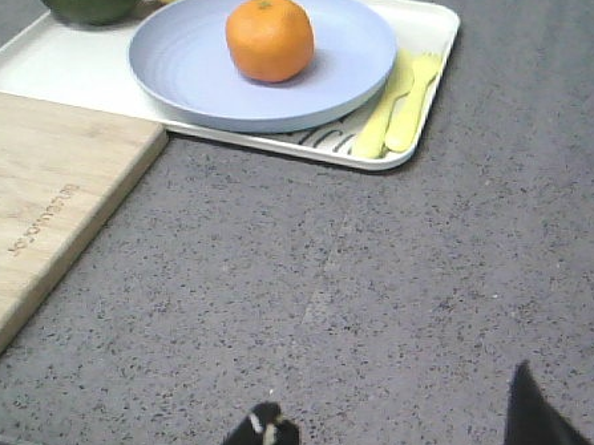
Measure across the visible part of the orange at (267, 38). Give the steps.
True size ≈ 6.9 cm
Edge pixels: (230, 50), (310, 26)
Size in the image = √((310 − 230)² + (50 − 26)²) = 84 px
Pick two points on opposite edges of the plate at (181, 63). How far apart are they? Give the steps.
True size ≈ 22.0 cm
Edge pixels: (129, 58), (394, 58)
Size in the image = 394 − 129 = 265 px
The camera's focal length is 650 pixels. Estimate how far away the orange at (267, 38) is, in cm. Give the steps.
Distance from the camera = focal length × true size ÷ size in the image = 650 × 6.9 ÷ 84 = 53.4 cm
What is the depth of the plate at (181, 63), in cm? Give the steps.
Distance from the camera = focal length × true size ÷ size in the image = 650 × 22.0 ÷ 265 = 54.0 cm
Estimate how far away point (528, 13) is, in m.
0.692
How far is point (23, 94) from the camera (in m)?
0.546
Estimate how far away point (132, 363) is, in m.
0.376
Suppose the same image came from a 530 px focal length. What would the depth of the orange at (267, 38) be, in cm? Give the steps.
Distance from the camera = focal length × true size ÷ size in the image = 530 × 6.9 ÷ 84 = 43.5 cm
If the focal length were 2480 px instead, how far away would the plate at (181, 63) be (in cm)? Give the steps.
Distance from the camera = focal length × true size ÷ size in the image = 2480 × 22.0 ÷ 265 = 205.9 cm
